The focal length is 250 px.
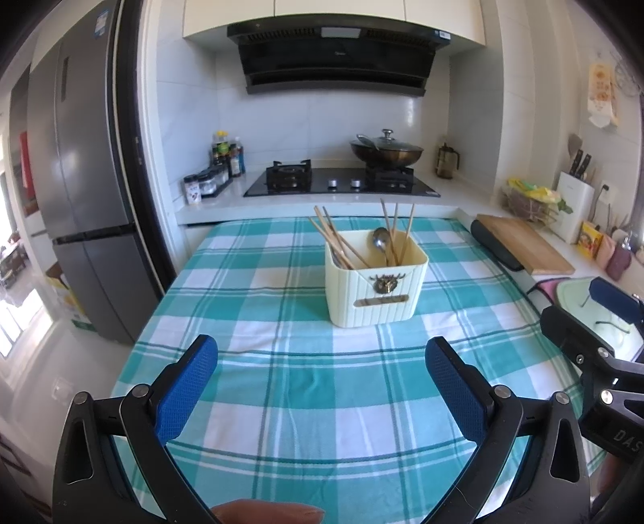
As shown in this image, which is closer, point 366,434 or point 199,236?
point 366,434

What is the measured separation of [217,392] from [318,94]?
50.89 inches

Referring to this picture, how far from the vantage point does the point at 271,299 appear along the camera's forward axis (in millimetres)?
492

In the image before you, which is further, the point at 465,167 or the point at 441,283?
the point at 465,167

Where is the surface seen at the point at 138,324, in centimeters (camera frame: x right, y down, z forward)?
(-95.8, 30.2, 103.3)

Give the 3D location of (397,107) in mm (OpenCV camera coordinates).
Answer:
(408, -839, 1067)

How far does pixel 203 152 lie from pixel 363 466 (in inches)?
47.97

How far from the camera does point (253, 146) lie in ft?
3.873

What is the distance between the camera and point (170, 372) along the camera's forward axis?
0.072 m

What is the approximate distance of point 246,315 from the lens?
0.454 m

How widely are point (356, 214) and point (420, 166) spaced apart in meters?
0.737

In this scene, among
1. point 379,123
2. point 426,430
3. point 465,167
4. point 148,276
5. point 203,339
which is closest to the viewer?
point 203,339

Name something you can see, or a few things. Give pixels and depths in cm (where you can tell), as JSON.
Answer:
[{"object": "fridge", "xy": [85, 169]}, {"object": "teal plaid tablecloth", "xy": [282, 403], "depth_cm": 30.8}, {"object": "lidded wok", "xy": [387, 151], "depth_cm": 84.5}, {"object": "metal spoon", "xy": [381, 242], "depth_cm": 46.1}, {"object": "gas hob", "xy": [342, 181], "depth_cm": 97.4}, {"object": "cream ribbed utensil box", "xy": [376, 290], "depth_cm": 38.0}]

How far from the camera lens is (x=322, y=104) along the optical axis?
1073 millimetres

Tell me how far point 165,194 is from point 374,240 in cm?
70.7

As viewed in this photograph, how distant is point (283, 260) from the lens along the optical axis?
609 millimetres

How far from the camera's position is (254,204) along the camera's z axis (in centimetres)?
79.5

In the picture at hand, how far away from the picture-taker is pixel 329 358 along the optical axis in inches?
14.76
